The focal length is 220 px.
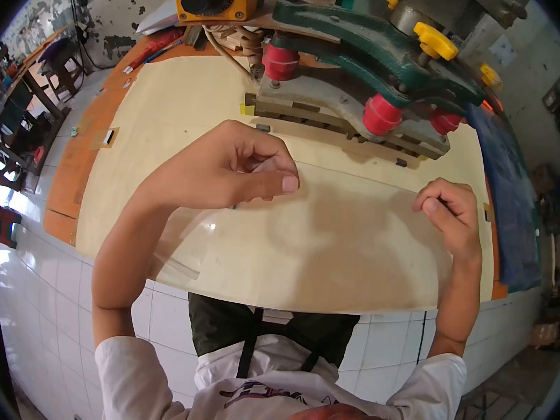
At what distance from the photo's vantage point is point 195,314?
1.614ft

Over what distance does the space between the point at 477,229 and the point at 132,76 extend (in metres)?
0.725

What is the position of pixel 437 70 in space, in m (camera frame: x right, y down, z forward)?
(0.149, -0.135, 0.133)

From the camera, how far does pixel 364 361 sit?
101.2cm

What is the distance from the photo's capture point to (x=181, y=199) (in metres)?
0.153

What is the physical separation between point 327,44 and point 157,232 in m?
0.256

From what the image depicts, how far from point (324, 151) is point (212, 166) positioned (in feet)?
0.768

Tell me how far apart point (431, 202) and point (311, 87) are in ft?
0.582

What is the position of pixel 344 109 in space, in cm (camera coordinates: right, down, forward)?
(6.9, -10.9, 21.0)

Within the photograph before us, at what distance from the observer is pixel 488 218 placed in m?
0.356

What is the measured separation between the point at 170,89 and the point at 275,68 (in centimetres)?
28.9

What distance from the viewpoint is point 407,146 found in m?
0.245

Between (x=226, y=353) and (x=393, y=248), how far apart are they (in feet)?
1.403

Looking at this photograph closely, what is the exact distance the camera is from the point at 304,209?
1.019ft

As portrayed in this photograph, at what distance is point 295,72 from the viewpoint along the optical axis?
0.692 feet

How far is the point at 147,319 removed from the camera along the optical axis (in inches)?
38.46

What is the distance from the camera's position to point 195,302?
1.662ft

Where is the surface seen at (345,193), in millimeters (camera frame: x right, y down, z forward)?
(103, -27, 329)
